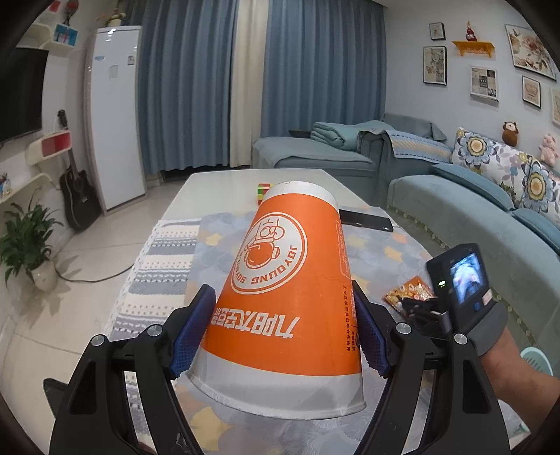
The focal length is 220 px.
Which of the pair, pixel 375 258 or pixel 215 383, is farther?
pixel 375 258

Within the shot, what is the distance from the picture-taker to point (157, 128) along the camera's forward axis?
5.642 feet

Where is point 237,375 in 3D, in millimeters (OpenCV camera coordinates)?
(-16, 52, 64)

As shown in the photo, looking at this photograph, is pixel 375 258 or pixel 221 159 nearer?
pixel 375 258

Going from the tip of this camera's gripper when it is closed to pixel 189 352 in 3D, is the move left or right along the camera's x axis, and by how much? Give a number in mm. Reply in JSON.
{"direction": "left", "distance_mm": 37}

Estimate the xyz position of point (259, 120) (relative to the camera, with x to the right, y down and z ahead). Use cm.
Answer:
(-21.0, -113.5, 198.3)

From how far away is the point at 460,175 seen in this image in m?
0.969

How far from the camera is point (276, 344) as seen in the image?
0.233ft

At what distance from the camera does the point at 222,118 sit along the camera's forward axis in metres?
1.843

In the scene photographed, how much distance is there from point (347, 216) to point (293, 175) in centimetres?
47.8

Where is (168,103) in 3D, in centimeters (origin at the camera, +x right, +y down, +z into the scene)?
(-109.2, -124.8, 162.4)

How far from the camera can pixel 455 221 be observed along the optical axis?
769 millimetres

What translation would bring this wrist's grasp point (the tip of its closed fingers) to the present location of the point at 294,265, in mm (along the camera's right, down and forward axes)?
(6, -20, -36)

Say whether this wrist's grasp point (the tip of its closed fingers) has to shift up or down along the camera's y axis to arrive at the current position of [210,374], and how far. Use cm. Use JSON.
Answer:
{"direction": "down", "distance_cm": 2.0}

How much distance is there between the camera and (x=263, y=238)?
0.110 metres

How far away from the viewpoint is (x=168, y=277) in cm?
37.3

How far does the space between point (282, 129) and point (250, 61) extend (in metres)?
0.823

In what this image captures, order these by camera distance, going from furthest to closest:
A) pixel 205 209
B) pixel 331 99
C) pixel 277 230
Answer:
1. pixel 331 99
2. pixel 205 209
3. pixel 277 230

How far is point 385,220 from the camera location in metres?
0.586

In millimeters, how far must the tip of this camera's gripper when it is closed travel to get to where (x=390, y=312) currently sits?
277

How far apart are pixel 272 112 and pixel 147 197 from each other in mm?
1497

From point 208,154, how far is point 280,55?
4.193ft

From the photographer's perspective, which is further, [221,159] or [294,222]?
[221,159]

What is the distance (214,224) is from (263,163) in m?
0.971

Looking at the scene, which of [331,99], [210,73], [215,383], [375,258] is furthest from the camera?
[331,99]

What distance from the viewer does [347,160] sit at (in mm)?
1277

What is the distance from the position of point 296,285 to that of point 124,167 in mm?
2016
